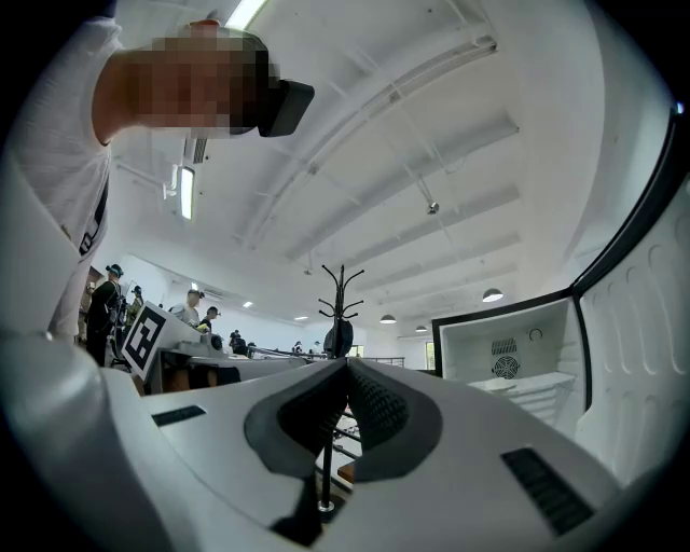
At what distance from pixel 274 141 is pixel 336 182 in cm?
144.4

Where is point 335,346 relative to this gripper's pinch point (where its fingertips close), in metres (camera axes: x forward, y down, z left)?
(1.124, 0.505, 0.074)

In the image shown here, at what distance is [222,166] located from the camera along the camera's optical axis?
99.29 inches

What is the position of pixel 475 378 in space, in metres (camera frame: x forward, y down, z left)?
(0.512, 0.436, -0.550)

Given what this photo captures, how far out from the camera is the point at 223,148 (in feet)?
7.229

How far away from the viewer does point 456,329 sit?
20.59 inches

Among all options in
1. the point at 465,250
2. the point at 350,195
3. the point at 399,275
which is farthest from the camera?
the point at 399,275

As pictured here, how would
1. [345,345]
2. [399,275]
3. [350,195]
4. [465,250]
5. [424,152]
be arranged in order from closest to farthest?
[345,345] → [424,152] → [350,195] → [465,250] → [399,275]

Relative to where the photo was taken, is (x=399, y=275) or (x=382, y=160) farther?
(x=399, y=275)

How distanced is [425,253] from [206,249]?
286.70 inches

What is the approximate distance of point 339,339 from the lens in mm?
1258

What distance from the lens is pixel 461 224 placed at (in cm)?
365.0

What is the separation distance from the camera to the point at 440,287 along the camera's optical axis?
19.086 ft

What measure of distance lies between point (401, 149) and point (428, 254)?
3.330 m

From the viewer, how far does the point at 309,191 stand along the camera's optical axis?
10.818 feet

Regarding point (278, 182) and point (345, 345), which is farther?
point (278, 182)

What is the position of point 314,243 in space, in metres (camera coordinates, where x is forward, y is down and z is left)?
(4.582, -0.955, 0.914)

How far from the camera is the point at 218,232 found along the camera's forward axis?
4.071 metres

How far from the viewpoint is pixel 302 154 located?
242.3cm

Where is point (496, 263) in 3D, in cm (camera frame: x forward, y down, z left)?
(437.7, -43.2, -511.8)

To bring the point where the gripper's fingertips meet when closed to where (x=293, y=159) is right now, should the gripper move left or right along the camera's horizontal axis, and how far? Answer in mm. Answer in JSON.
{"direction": "left", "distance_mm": 939}

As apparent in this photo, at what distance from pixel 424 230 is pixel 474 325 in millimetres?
4215

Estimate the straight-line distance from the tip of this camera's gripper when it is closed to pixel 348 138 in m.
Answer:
3.131

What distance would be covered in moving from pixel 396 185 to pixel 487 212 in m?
2.529

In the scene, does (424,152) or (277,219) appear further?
(277,219)

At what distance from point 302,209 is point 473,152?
385.5 cm

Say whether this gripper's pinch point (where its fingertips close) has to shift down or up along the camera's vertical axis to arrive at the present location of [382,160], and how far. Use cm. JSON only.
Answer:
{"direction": "up", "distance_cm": 224.0}
